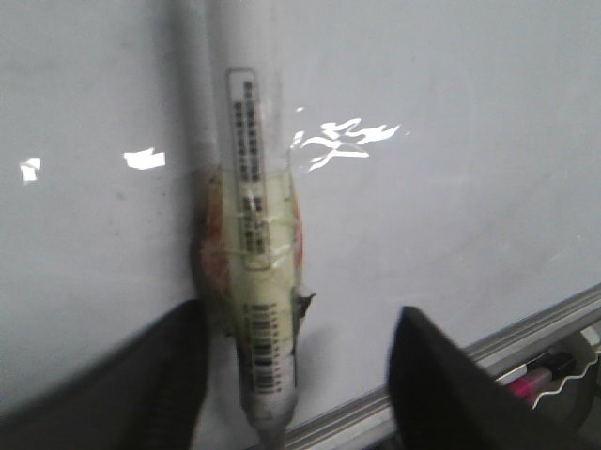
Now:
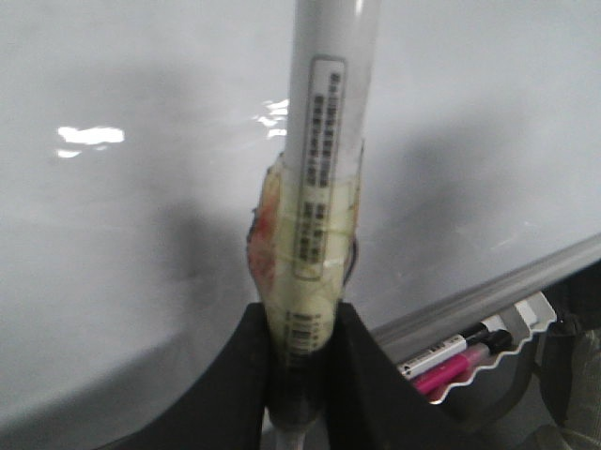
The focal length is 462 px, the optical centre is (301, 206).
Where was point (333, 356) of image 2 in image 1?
on the gripper
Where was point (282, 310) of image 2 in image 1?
moved
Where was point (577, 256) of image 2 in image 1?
out of view
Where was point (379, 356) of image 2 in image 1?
on the gripper
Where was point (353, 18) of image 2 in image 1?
moved
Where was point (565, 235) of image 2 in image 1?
out of view
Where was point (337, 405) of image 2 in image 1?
on the gripper
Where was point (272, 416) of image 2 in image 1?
on the gripper
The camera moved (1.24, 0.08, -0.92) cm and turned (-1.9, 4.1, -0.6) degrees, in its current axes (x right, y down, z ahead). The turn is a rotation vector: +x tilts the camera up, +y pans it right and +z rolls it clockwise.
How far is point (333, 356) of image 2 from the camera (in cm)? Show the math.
Same point in image 1: it moves with the camera, so can't triangulate
Depth by eye ~ 9.4 cm
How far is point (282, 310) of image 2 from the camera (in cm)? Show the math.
Same point in image 1: it moved, so can't triangulate
Depth by eye ~ 9.3 cm
